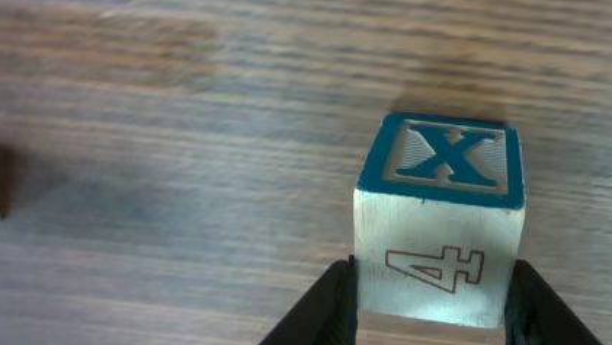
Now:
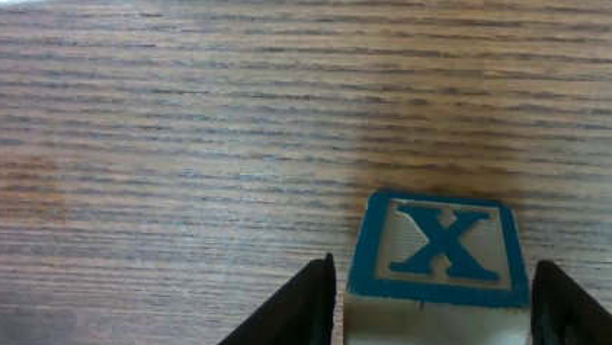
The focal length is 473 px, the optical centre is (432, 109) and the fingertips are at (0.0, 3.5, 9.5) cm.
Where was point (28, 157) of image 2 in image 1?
[187, 23]
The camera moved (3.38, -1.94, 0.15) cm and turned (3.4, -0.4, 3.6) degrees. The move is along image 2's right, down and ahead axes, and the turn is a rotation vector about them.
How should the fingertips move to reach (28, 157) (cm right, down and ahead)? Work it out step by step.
Same point in image 1: (187, 23)
Lens distortion: small
Corrected for the turn = (187, 23) rotated by (-3.4, 0.4, -3.6) degrees = (189, 67)
Disparity in x = 189 − 28 = 161 px
Pixels from centre = 189 − 432 = -243 px
Depth = (focal length × move right − pixels from centre × move ahead) / disparity = (473 × 3.38 − (-243) × 0.15) / 161 = (1598.74 − (-36.45)) / 161 = 1635.19 / 161 = 10.2 cm
Right of the camera = (x − centre x) × depth / focal length = (28 − 432) × 10.2 / 473 = -8.7 cm
Down from the camera = (y − centre y) × depth / focal length = (157 − 109) × 10.2 / 473 = 1.0 cm
Offset = (right, down, depth) − fingertips = (-8.7, 1.0, 10.2) − (0.0, 3.5, 9.5) = (-8.7, -2.5, 0.7) cm
If I closed now, would that point be between the fingertips? no
